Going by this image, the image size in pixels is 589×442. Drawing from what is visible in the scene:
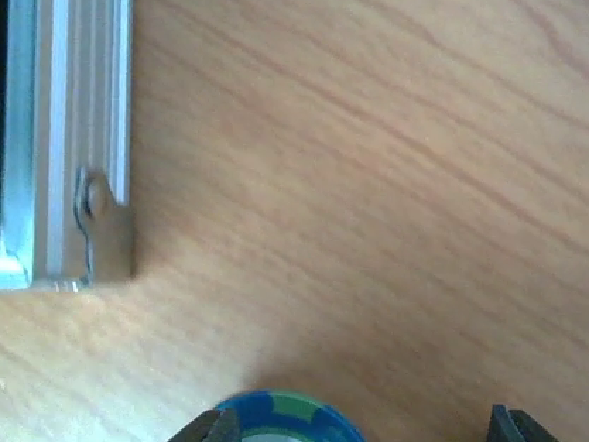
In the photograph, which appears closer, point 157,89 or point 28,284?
point 28,284

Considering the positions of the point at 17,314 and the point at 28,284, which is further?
the point at 17,314

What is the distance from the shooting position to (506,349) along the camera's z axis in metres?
0.094

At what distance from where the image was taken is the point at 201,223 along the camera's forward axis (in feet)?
0.352

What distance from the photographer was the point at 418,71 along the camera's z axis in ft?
0.338

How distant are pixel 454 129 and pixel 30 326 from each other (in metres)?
0.089

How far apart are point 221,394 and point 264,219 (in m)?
0.033

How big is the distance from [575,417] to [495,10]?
0.076 m

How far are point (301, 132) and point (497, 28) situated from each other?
42 millimetres

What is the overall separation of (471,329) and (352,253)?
0.026 m

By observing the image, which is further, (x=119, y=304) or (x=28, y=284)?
(x=119, y=304)

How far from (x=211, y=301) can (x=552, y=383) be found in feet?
0.210

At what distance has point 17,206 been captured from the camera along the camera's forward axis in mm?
79

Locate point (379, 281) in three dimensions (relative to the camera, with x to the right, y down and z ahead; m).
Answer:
(0.016, 0.011, 0.100)

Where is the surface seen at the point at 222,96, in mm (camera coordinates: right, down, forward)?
(-14, -24, 109)

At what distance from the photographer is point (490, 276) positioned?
0.096 m

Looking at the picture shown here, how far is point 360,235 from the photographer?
102mm

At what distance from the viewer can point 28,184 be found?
80 mm

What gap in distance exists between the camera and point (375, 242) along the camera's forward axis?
10.1cm

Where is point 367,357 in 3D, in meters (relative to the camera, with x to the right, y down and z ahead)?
(0.013, 0.025, 0.099)

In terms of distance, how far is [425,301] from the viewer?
98 millimetres
